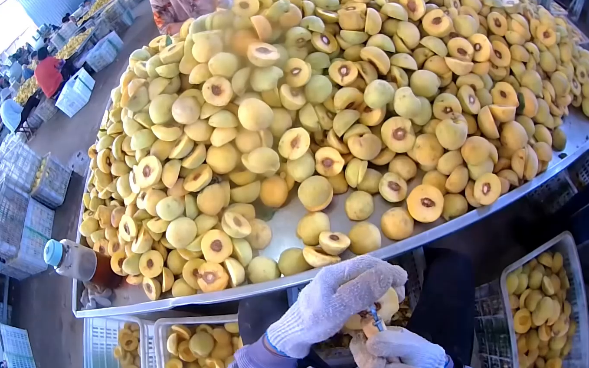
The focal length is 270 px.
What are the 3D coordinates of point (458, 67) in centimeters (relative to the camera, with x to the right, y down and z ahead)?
(37.3, -25.8, 47.4)

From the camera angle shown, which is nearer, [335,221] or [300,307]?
[300,307]

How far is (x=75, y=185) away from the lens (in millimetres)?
1568

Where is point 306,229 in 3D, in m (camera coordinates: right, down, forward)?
(0.024, 0.092, 0.542)

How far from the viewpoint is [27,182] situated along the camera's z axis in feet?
4.20

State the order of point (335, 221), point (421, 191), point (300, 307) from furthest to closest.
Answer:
point (335, 221) > point (421, 191) > point (300, 307)

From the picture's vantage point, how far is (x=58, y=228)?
142.5 centimetres

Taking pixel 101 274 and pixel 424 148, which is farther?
pixel 101 274

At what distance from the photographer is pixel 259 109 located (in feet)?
1.68

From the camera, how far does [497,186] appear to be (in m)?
0.42

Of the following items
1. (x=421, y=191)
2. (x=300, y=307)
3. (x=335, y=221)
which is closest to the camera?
(x=300, y=307)

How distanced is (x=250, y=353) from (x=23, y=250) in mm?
1910

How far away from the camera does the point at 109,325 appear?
0.81m

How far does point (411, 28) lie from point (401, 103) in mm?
232

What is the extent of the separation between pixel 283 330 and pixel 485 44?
0.68 metres

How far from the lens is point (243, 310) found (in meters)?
0.47

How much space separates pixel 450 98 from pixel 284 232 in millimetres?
475

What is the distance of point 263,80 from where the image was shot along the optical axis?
531 millimetres

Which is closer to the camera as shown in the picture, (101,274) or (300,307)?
(300,307)

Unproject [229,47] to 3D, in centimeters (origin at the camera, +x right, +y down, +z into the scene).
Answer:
(-14.4, -32.2, 55.5)

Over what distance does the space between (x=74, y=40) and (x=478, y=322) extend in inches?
206.87

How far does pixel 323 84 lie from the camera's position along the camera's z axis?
0.54 meters

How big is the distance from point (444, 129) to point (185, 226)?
561 mm
